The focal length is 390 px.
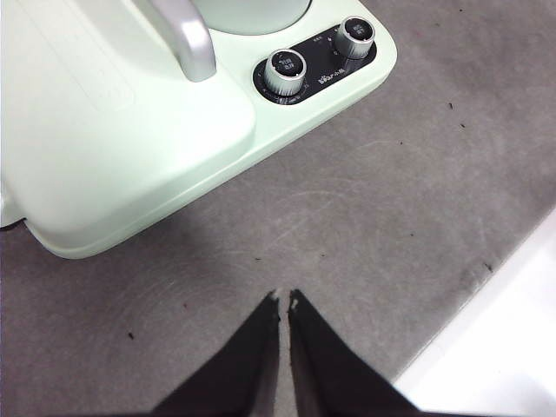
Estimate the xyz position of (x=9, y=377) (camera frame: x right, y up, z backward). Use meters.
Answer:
(-0.188, -0.115, -0.269)

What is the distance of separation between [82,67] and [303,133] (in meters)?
0.174

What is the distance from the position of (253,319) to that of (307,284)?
0.786 feet

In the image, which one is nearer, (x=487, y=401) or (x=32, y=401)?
(x=32, y=401)

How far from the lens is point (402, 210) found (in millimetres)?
382

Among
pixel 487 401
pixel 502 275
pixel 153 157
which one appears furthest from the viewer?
pixel 502 275

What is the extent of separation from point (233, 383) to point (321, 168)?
319 millimetres

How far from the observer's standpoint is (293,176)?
1.222 ft

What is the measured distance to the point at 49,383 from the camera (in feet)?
0.894

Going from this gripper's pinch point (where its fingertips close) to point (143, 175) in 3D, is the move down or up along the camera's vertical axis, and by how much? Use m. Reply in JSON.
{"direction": "up", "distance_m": 0.051}

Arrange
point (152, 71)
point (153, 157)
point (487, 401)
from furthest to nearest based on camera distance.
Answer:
point (487, 401) > point (152, 71) > point (153, 157)

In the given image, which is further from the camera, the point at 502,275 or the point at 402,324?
the point at 502,275

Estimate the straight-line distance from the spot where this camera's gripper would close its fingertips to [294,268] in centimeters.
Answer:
21.7

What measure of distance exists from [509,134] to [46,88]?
1.482ft

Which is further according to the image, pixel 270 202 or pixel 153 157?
pixel 270 202

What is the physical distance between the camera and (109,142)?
0.830 ft

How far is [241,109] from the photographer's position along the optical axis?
0.284 metres

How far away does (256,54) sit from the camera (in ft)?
1.125

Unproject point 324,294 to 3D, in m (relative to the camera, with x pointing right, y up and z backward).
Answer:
(0.034, -0.073, -0.335)

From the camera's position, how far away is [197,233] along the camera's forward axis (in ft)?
1.094

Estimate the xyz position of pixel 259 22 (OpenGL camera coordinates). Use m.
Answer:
(-0.022, 0.160, -0.338)

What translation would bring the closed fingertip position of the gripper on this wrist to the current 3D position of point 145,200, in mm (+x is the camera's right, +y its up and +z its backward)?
(-90, 35, -129)

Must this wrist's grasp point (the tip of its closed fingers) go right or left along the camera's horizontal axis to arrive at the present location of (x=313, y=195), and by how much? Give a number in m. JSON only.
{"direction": "right", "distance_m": 0.026}

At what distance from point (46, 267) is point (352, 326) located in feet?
0.802

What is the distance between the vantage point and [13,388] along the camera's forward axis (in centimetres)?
26.7

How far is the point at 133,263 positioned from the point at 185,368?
0.091 metres

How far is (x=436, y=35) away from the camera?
0.488m
